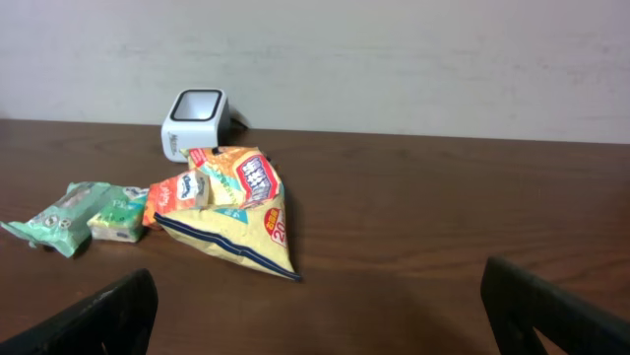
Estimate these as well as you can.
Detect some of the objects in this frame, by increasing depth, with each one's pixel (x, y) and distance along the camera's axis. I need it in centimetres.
yellow snack bag: [244, 225]; 28.2 cm
green plastic packet: [62, 226]; 33.0 cm
green plastic packet: [120, 219]; 34.0 cm
white cube device: [196, 118]; 50.8 cm

